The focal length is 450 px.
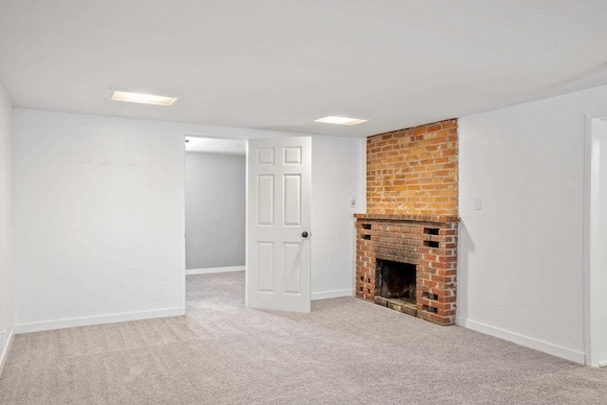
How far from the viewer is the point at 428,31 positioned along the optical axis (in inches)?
95.4

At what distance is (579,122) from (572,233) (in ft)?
2.98

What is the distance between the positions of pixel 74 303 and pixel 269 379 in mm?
2602

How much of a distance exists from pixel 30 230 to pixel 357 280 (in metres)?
3.95

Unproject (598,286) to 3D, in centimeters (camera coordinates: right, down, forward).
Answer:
(236, 67, 359)

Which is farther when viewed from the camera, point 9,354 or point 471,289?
point 471,289

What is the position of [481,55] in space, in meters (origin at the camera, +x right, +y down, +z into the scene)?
(1.10, -0.91, 2.81)

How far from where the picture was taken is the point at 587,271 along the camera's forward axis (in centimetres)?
358

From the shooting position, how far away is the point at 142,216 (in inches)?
198

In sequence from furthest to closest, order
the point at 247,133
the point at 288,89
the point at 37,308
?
the point at 247,133 → the point at 37,308 → the point at 288,89

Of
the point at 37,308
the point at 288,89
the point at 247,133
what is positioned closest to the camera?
the point at 288,89

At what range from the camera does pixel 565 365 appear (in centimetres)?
357

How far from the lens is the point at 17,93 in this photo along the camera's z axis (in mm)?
3875

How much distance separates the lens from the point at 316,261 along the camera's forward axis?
6.13 m

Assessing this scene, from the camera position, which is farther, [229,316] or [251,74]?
[229,316]

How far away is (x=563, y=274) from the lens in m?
3.77

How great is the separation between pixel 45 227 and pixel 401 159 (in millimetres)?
4081

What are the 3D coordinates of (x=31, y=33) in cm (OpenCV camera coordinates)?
(-150, -93, 250)

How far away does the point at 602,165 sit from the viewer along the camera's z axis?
3606 mm

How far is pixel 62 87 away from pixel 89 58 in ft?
2.98

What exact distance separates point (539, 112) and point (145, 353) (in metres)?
4.02

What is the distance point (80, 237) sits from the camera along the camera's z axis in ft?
15.6

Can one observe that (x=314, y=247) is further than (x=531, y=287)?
Yes
